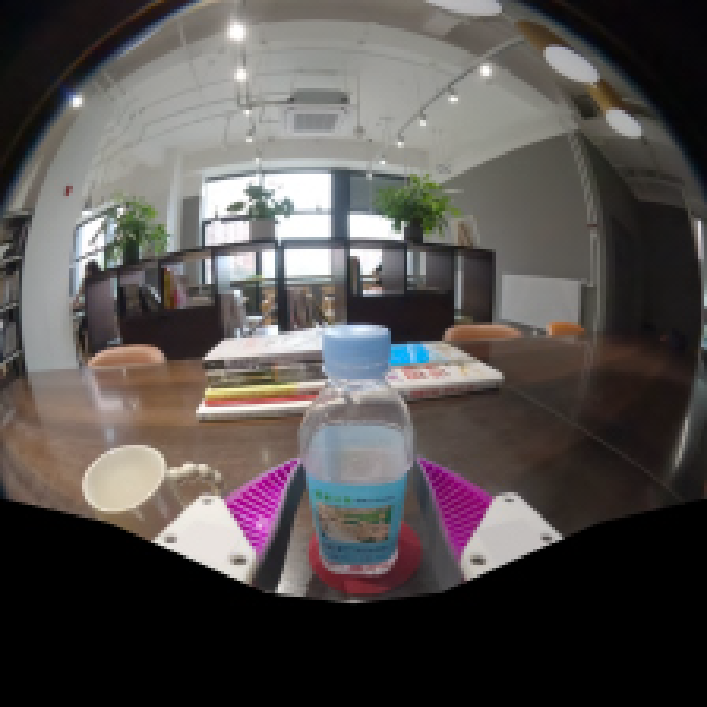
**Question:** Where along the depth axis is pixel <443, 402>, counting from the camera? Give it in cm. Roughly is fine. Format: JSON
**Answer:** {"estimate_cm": 44}

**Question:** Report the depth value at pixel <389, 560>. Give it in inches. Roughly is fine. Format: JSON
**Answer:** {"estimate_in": 6}

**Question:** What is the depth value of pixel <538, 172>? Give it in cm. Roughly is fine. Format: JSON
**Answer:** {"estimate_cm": 259}

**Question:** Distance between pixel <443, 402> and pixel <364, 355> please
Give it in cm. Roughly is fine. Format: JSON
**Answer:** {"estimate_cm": 36}

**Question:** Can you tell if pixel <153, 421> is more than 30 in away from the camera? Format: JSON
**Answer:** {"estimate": false}

